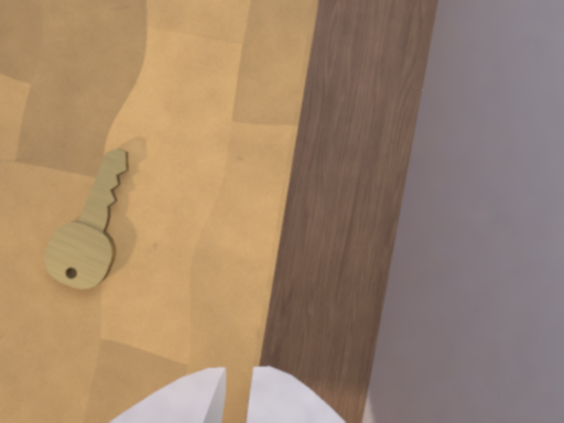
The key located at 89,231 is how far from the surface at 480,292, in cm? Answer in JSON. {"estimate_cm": 50.1}
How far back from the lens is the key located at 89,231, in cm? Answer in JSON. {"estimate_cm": 13.1}
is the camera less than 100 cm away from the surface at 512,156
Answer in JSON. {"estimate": true}
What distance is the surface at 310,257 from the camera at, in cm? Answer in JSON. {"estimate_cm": 87.5}
